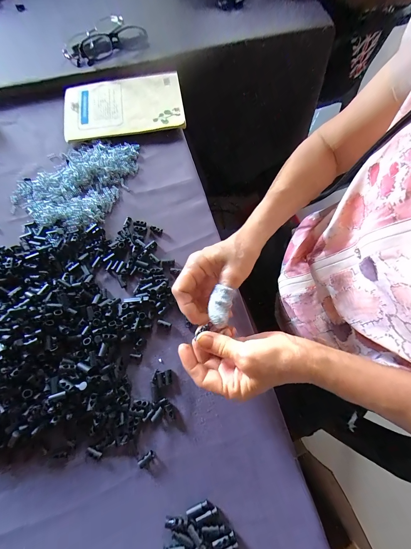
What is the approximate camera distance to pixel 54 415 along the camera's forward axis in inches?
10.21

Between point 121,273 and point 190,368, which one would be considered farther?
point 121,273

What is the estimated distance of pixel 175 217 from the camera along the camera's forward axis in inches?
14.35

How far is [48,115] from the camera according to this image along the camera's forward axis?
440 millimetres

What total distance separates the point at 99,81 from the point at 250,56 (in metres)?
0.330

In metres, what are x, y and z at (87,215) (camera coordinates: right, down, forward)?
(-0.179, -0.090, 0.352)

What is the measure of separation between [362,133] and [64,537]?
0.574 m

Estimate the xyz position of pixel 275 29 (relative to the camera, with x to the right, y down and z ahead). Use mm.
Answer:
(165, -577, 548)

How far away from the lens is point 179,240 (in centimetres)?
35.2

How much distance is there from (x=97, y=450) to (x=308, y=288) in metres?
0.333

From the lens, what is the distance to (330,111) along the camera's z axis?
0.821 meters

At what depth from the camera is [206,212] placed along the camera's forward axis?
36.5 centimetres

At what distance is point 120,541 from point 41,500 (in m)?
0.098

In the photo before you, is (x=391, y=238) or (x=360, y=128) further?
(x=360, y=128)

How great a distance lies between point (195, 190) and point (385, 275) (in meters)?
0.279

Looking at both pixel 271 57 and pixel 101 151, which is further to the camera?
pixel 271 57

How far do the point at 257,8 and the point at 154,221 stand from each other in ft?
1.906

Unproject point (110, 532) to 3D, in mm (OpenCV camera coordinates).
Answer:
(-103, 279, 251)

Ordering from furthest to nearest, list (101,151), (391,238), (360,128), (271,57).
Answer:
(271,57) → (101,151) → (360,128) → (391,238)

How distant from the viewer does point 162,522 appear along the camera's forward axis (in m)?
0.249

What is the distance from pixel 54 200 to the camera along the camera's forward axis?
0.360m

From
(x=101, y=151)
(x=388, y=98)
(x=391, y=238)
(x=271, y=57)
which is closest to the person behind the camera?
(x=391, y=238)

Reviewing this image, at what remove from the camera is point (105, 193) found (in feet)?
1.223
